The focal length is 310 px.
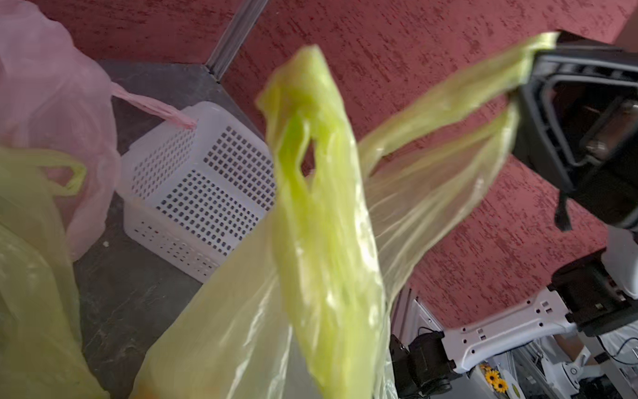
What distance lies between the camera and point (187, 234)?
1.219 ft

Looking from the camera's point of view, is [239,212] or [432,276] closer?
[239,212]

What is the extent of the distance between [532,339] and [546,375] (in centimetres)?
98.0

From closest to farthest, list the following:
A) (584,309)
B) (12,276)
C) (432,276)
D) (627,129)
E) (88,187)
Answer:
(627,129) → (12,276) → (88,187) → (584,309) → (432,276)

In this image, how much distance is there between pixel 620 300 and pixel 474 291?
1.502 feet

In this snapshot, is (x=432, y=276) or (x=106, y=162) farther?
(x=432, y=276)

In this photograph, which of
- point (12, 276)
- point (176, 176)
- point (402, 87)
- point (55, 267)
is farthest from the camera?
point (402, 87)

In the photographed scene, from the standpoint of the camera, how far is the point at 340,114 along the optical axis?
0.07 m

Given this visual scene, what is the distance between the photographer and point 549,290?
431 millimetres

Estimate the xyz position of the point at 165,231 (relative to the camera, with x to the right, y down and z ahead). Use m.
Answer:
(-0.175, 0.036, 0.384)

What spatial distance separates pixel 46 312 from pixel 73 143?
0.504ft

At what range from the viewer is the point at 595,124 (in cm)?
14.3

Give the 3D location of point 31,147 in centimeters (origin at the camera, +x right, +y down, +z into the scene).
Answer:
(-24.2, -4.0, 29.7)

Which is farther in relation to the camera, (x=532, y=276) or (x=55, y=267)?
(x=532, y=276)

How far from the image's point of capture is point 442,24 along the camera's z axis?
2.150ft

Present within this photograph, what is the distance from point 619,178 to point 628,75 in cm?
4.7

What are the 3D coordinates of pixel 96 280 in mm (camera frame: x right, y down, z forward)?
(-253, 88, 386)

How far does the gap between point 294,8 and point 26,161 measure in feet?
2.16

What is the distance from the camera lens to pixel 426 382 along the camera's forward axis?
49.0 cm

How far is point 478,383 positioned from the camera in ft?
2.63

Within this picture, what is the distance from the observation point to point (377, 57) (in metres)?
0.72

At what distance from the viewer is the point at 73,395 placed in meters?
0.26

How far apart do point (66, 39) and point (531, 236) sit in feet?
2.81
